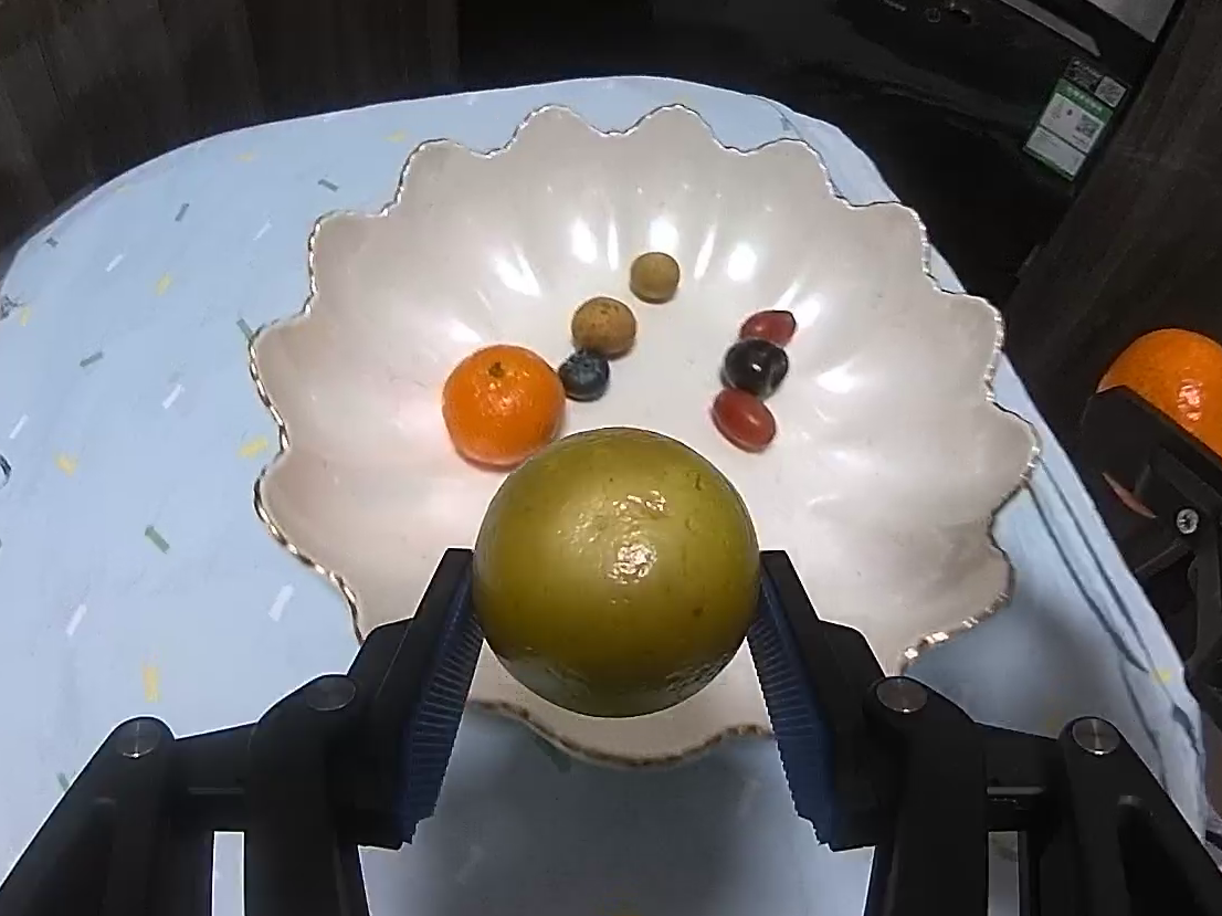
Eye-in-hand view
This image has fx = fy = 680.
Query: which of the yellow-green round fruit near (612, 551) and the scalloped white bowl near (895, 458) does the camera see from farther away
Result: The scalloped white bowl
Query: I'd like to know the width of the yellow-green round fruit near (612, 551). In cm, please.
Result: Around 4.3 centimeters
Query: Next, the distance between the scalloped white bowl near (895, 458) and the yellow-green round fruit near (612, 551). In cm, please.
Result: Around 21.6 centimeters
